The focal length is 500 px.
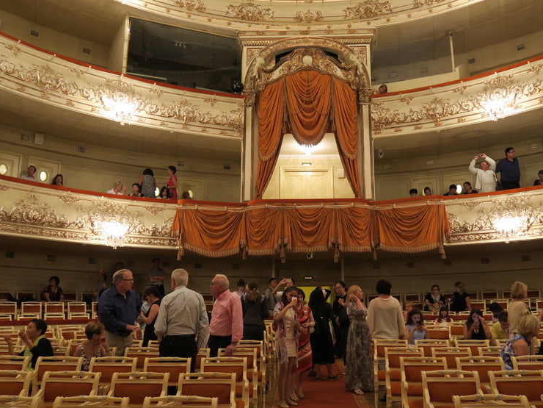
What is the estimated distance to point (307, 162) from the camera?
58.8 ft

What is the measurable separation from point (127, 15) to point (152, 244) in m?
8.00

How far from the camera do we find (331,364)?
823 cm

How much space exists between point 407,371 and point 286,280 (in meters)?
2.87

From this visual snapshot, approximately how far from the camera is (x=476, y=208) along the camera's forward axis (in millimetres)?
13700

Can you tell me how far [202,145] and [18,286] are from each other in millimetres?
7140

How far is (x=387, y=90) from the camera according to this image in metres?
17.7

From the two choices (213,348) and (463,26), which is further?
(463,26)

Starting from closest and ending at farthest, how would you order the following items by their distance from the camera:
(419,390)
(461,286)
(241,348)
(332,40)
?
1. (419,390)
2. (241,348)
3. (461,286)
4. (332,40)

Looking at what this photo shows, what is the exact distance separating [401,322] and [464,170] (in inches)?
483

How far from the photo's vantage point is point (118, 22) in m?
17.2

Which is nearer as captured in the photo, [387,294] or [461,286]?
[387,294]

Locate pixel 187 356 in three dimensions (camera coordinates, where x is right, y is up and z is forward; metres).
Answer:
(-0.87, -1.58, 5.17)

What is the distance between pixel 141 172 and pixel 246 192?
15.2 feet

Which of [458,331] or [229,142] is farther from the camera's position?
[229,142]

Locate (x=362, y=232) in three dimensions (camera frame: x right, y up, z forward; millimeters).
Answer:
(2535, -794, 13654)

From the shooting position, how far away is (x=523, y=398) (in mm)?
3053

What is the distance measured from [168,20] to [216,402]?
53.4 feet

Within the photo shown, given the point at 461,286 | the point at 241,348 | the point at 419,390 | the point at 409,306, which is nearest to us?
the point at 419,390

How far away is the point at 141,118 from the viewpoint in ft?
51.2

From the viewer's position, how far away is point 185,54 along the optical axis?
17.9m

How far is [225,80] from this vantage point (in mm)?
18111

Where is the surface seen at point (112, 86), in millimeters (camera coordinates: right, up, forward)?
(-4788, 3545, 15222)
